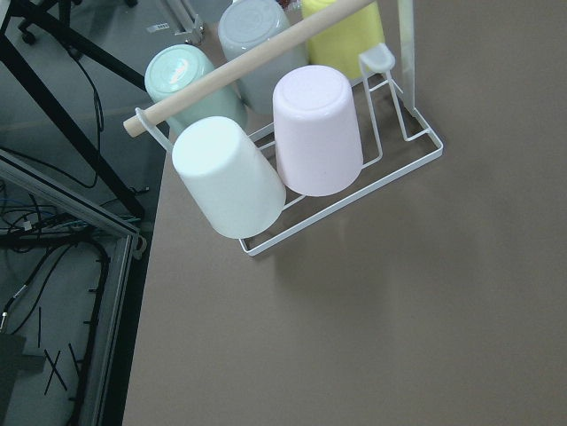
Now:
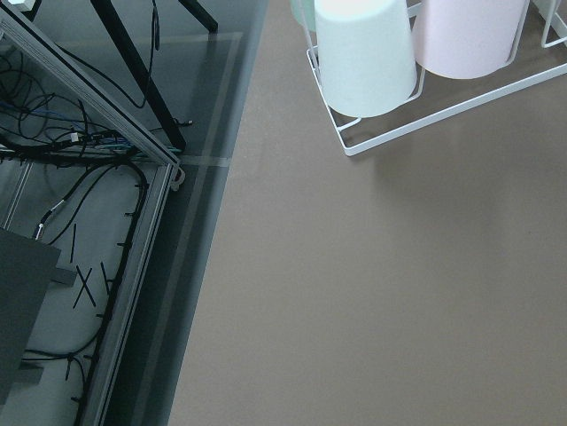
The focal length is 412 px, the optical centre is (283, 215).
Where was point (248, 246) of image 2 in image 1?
[167, 355]
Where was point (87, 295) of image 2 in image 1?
[57, 379]
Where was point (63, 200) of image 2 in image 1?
[25, 285]
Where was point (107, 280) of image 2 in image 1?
[76, 361]
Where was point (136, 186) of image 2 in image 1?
[98, 261]
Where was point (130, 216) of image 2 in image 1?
[94, 292]
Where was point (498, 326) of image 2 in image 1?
[392, 411]
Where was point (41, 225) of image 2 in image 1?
[4, 314]
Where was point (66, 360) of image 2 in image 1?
out of view
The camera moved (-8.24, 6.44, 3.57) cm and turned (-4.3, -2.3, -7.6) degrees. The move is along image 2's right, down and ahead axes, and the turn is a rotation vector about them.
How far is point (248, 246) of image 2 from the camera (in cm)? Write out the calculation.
In image 1: (167, 355)
Lens distortion: small
With the camera's turn undone = (167, 355) rotated by (4.3, 2.3, 7.6) degrees = (172, 305)
Disparity in x = 172 - 248 = -76 px
Pixels from centre = 172 - 283 = -111 px
Depth = (focal length × move right - pixels from centre × move ahead) / disparity = (412 × (-8.24) - (-111) × 3.57) / (-76) = (-3394.88 - (-396.27)) / (-76) = -2998.61 / (-76) = 39.5 cm
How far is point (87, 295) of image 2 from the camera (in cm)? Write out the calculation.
In image 1: (57, 379)
Lens distortion: small
With the camera's turn undone = (57, 379) rotated by (4.3, 2.3, 7.6) degrees = (66, 313)
Disparity in x = 66 - 87 = -21 px
Pixels from centre = 66 - 283 = -217 px
Depth = (focal length × move right - pixels from centre × move ahead) / disparity = (412 × (-8.24) - (-217) × 3.57) / (-21) = (-3394.88 - (-774.69)) / (-21) = -2620.19 / (-21) = 124.8 cm
